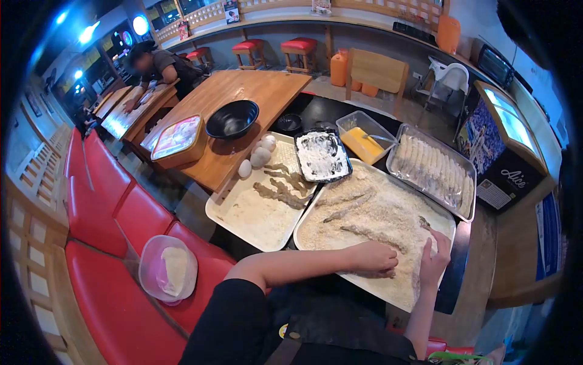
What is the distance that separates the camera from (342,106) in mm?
707

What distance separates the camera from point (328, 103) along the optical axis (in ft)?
2.326

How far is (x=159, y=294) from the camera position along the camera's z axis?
0.546 meters

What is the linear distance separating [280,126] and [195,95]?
1.751 feet

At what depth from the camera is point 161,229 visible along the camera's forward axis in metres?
0.779

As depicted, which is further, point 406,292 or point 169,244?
point 169,244

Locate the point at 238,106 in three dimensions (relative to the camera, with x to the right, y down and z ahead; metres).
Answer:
(-0.163, -0.277, 0.532)

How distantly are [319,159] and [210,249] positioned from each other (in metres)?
0.563

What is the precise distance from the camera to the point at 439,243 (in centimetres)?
29.3

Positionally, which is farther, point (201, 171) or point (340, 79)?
point (340, 79)

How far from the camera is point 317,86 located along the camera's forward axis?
2.013 m

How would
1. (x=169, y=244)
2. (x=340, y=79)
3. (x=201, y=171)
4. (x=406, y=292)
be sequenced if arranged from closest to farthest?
(x=406, y=292) < (x=201, y=171) < (x=169, y=244) < (x=340, y=79)

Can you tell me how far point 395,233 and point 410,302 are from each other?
7.34 inches

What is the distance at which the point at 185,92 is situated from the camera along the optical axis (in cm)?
110.3

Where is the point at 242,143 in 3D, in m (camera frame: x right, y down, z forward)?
(-0.137, -0.145, 0.523)

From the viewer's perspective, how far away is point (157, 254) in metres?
0.654

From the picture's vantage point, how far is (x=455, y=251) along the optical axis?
0.352m

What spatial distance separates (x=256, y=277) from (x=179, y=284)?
1.721 feet

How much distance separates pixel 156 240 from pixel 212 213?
456 millimetres

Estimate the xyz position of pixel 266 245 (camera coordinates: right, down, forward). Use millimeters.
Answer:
(-55, 129, 444)

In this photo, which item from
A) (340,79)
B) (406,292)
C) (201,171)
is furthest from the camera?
(340,79)

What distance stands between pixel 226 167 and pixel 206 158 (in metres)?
0.090

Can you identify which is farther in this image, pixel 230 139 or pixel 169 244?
pixel 169 244
